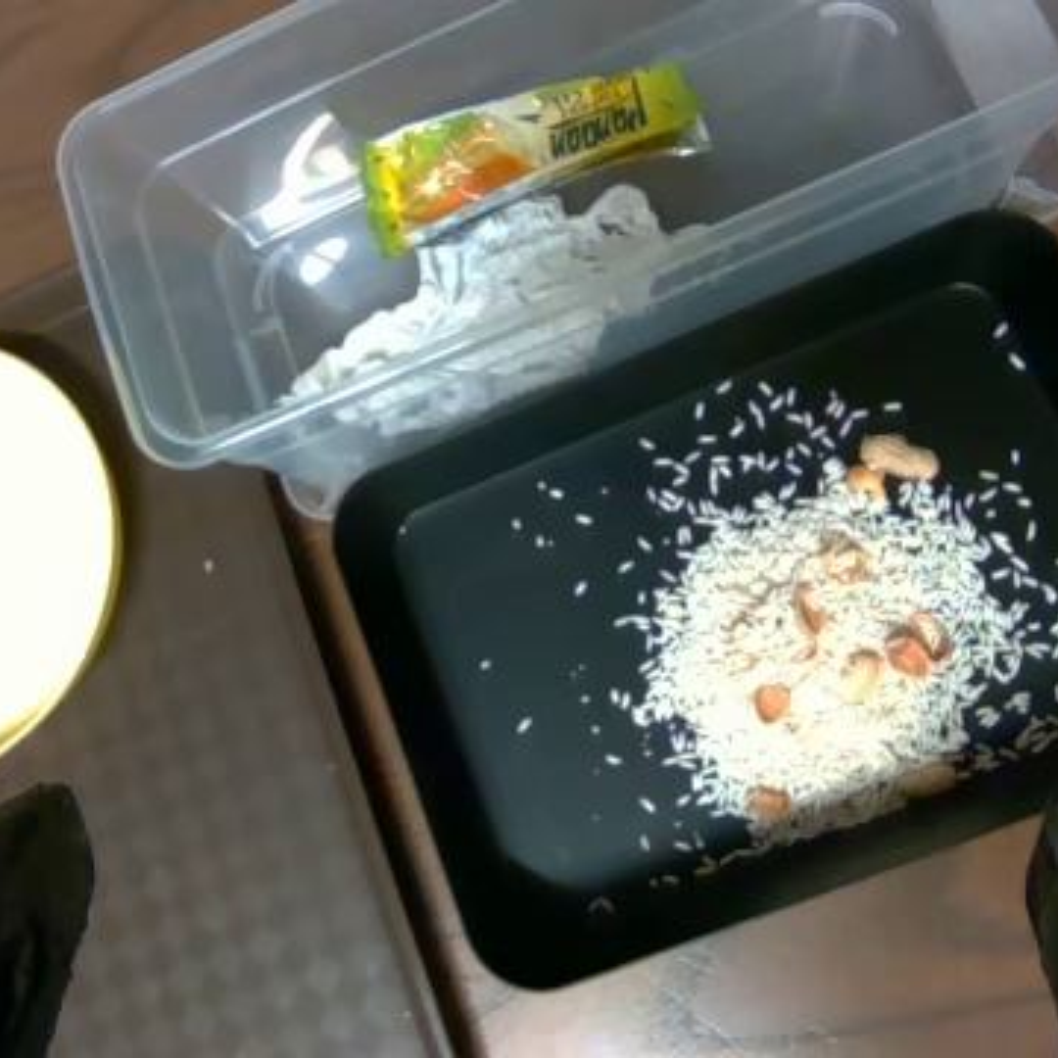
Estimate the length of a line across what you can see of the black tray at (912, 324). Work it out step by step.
Actual size ≈ 20.0 cm
Opposite edges: (703, 331), (901, 863)
Size in pixels = sqrt((901 - 703)^2 + (863 - 331)^2) = 568 px
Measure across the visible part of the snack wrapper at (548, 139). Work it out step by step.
Actual size ≈ 13.2 cm
Opposite edges: (369, 201), (689, 91)
Size in pixels = sqrt((689 - 369)^2 + (201 - 91)^2) = 338 px
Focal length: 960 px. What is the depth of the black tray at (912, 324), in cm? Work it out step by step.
Depth = focal length * actual size / size in pixels = 960 * 20.0 / 568 = 33.8 cm
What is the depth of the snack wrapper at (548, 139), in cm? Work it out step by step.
Depth = focal length * actual size / size in pixels = 960 * 13.2 / 338 = 37.5 cm
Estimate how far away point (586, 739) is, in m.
0.355
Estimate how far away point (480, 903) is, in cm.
32.6
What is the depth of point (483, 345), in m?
0.298
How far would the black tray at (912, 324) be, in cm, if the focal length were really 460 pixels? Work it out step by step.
Depth = focal length * actual size / size in pixels = 460 * 20.0 / 568 = 16.2 cm
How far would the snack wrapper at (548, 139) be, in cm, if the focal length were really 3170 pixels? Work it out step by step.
Depth = focal length * actual size / size in pixels = 3170 * 13.2 / 338 = 123.8 cm
